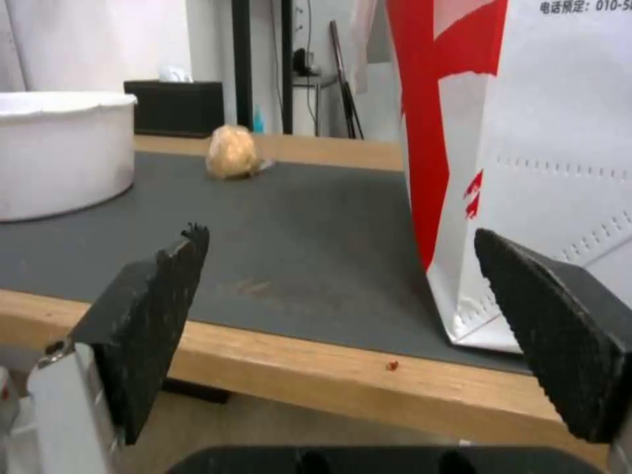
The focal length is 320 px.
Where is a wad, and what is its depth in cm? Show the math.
Location: (232, 151)
Endpoints: (206, 166), (254, 141)
Size in the image = √((254 − 206)² + (166 − 141)²) = 54 px
Actual size ≈ 8.1 cm
Depth = focal length × actual size / size in the image = 320 × 8.1 / 54 = 48.0 cm
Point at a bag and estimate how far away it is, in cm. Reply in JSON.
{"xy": [526, 164], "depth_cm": 19.3}
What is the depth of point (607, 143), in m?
0.180
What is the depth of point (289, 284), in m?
0.290
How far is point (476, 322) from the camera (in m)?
0.227
